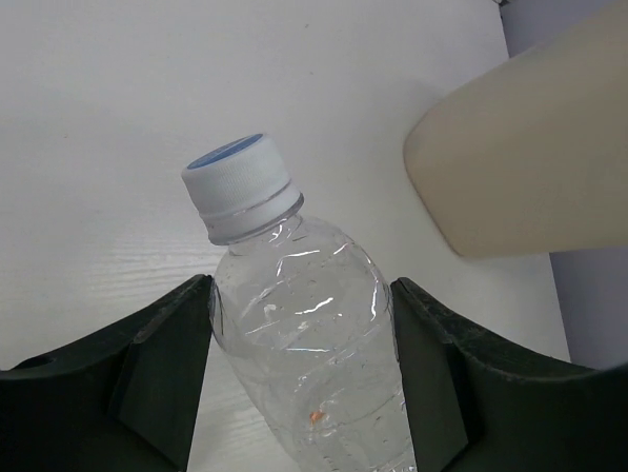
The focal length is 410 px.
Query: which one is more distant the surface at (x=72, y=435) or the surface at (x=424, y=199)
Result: That would be the surface at (x=424, y=199).
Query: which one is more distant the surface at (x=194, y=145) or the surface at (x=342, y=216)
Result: That would be the surface at (x=342, y=216).
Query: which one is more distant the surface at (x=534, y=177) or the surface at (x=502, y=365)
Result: That would be the surface at (x=534, y=177).
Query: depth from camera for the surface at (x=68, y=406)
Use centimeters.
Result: Looks like 6.2 cm.
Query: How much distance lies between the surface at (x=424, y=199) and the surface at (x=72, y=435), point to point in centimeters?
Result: Estimated: 43.0 cm.
